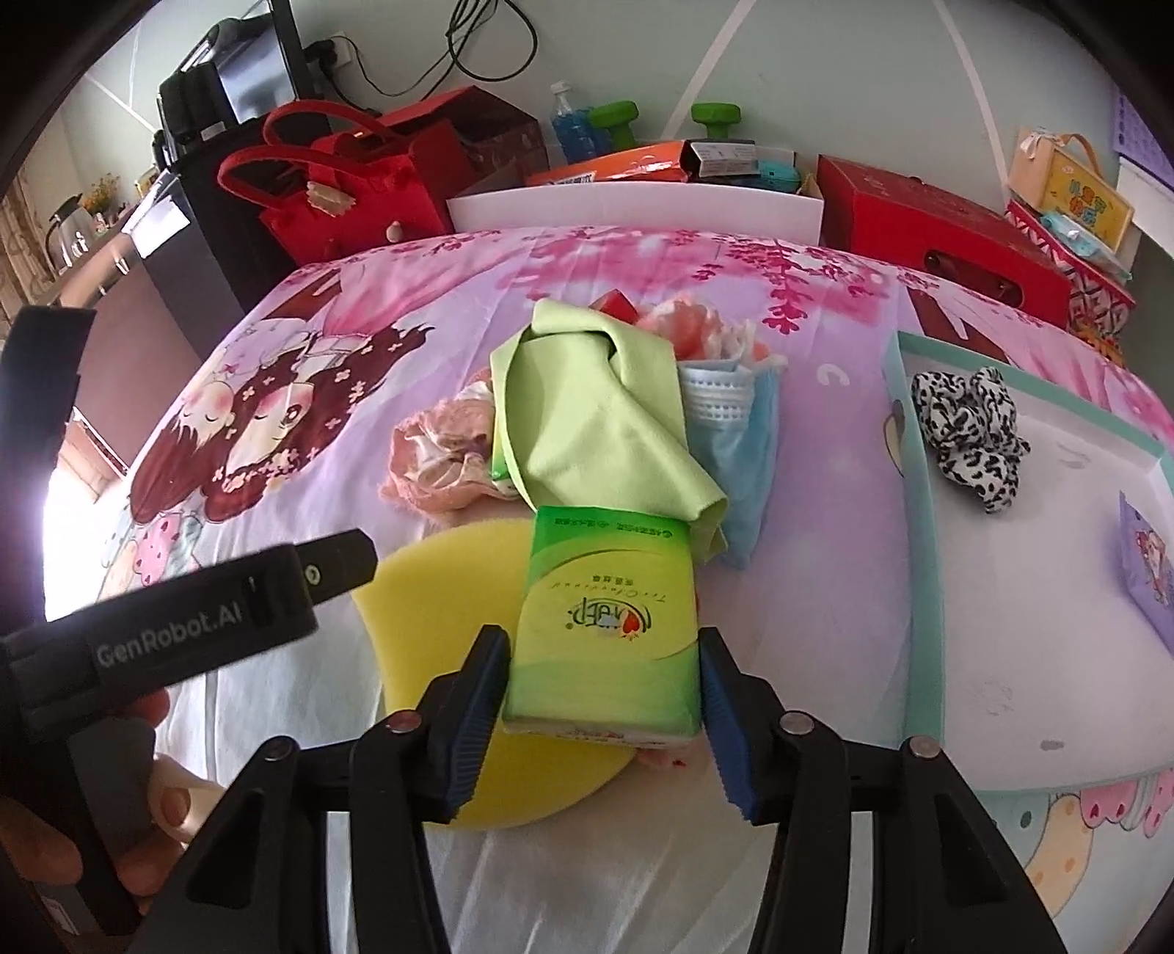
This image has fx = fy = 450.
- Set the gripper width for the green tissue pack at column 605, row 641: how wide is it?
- The green tissue pack at column 605, row 641 is approximately 4.4 cm in width.
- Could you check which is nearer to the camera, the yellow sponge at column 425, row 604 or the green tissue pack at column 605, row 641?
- Between the yellow sponge at column 425, row 604 and the green tissue pack at column 605, row 641, the one more in the foreground is the green tissue pack.
